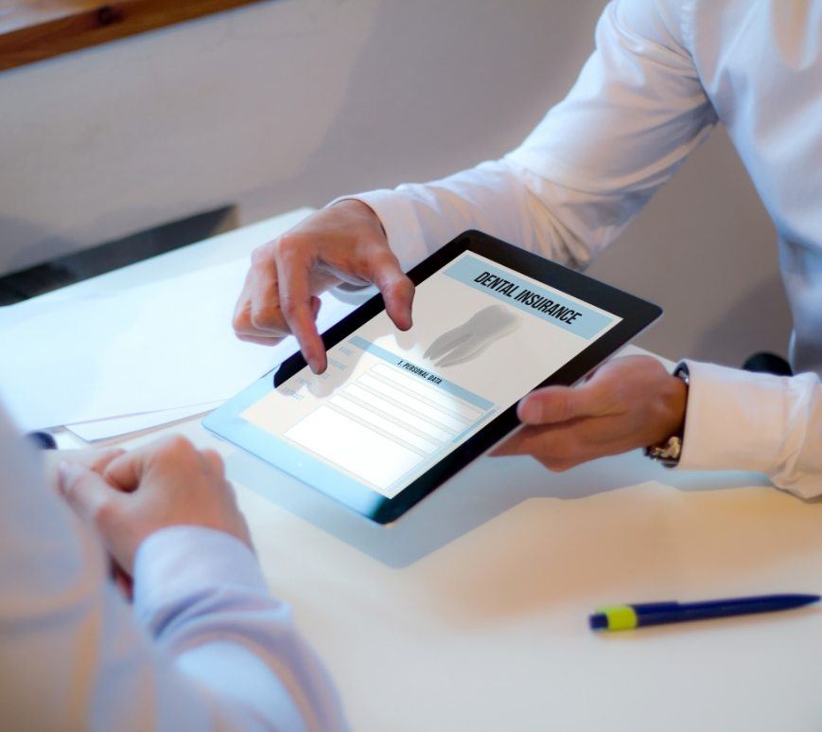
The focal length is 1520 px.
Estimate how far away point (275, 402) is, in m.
1.05
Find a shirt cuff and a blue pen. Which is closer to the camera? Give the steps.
Shirt cuff: pixel (189, 569), depth ≈ 83.9 cm
Blue pen: pixel (692, 610), depth ≈ 96.6 cm
Comparison: 83.9 < 96.6
Answer: shirt cuff
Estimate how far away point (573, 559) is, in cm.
101.2
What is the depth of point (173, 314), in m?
1.25
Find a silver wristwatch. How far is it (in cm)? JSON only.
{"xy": [673, 441], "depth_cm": 106.9}
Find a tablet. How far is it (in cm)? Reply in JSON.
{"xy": [430, 375], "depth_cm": 104.6}
